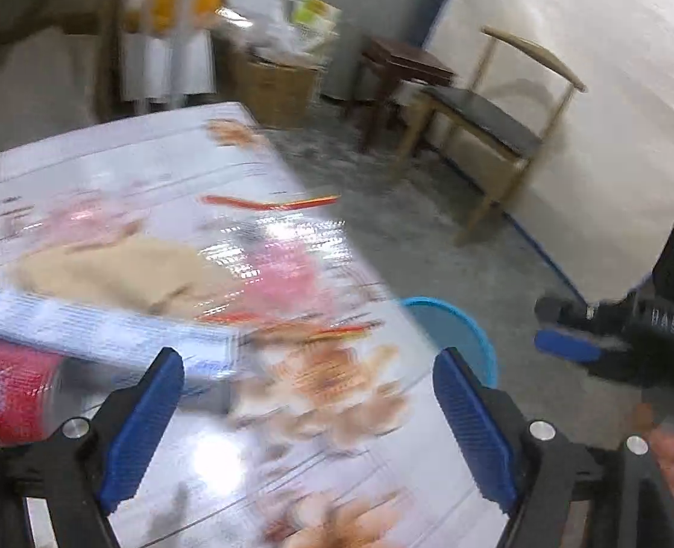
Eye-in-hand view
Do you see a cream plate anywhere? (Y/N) N
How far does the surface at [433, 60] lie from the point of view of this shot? Somewhere near 128.8 cm.
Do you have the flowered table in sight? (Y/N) Y
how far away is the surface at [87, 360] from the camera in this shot Somewhere near 17.8 cm.
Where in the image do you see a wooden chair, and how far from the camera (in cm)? [491, 119], 107.2 cm
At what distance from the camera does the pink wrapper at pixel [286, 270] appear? I'd estimate 32.0 cm.
